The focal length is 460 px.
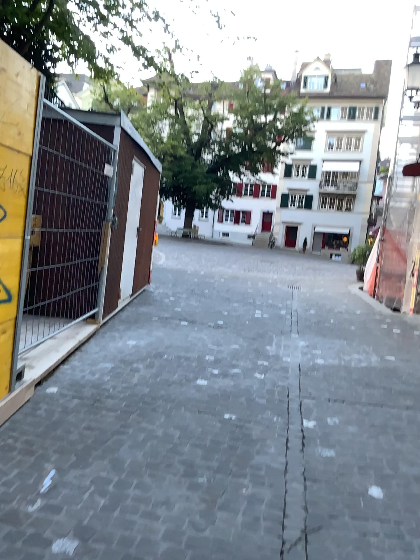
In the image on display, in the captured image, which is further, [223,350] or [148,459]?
[223,350]

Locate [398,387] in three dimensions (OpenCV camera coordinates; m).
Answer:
(1.70, 1.02, 4.18)

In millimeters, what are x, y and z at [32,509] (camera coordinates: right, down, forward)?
(-784, 1048, 2064)

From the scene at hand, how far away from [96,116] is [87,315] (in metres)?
1.96

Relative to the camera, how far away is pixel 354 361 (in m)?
4.82

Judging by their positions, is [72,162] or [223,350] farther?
[223,350]

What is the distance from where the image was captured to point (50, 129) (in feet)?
10.8

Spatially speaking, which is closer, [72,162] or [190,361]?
[72,162]

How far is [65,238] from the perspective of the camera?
12.8ft

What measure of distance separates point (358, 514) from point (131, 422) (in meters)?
1.49

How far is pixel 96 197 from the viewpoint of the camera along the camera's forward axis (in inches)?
181

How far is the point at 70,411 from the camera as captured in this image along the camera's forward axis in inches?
122

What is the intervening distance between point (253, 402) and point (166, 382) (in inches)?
29.7

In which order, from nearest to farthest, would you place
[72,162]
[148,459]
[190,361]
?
[148,459], [72,162], [190,361]

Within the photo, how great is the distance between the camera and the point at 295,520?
2.22 metres

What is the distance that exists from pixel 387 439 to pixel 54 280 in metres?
2.78

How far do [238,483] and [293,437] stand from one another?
752 mm

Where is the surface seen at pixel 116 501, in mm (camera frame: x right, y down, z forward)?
(-440, 1072, 2193)

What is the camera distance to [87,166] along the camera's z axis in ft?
13.8

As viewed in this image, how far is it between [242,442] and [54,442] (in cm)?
115

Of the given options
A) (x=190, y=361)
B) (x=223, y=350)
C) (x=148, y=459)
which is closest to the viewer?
(x=148, y=459)

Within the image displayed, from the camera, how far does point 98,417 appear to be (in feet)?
10.1

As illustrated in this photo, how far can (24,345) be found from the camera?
3.16m
